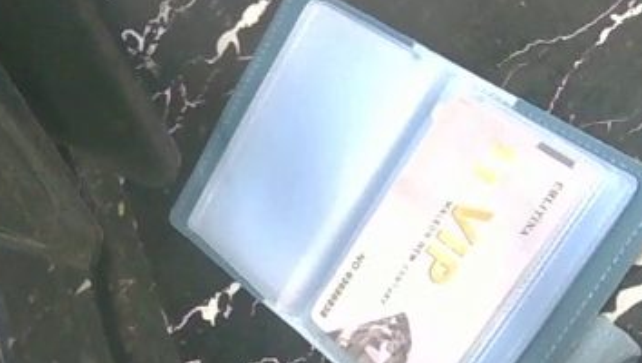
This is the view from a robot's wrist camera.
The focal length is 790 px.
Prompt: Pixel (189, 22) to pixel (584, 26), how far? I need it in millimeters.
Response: 170 millimeters.

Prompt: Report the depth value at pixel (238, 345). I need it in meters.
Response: 0.289 meters.

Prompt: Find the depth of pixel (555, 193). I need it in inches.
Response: 8.8 inches.

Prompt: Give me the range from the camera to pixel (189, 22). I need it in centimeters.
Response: 34.5 centimeters.

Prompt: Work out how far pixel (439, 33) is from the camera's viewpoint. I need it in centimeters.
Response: 27.2 centimeters.

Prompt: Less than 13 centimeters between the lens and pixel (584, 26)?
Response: No.

